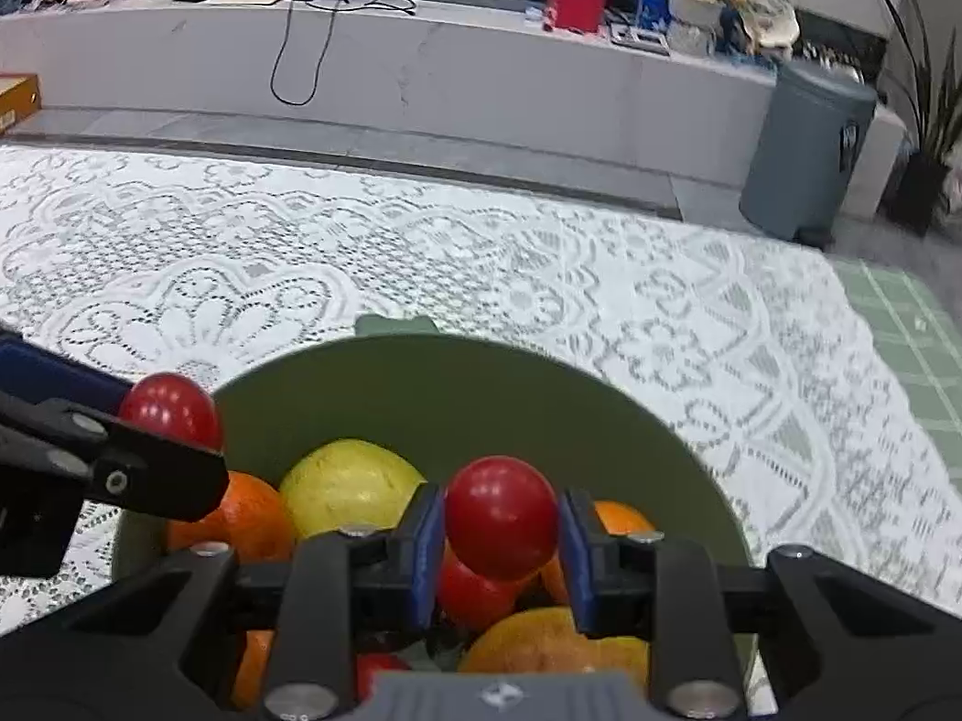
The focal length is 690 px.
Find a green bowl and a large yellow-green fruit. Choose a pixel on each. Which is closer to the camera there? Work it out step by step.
Green bowl: at (446, 401), depth ≈ 27.4 cm
Large yellow-green fruit: at (343, 483), depth ≈ 23.3 cm
Compare the depths: 23.3 < 27.4
Answer: large yellow-green fruit
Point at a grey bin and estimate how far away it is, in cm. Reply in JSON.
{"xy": [822, 112], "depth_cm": 134.4}
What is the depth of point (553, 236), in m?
0.52
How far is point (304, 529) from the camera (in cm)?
22.4
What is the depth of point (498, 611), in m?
0.22
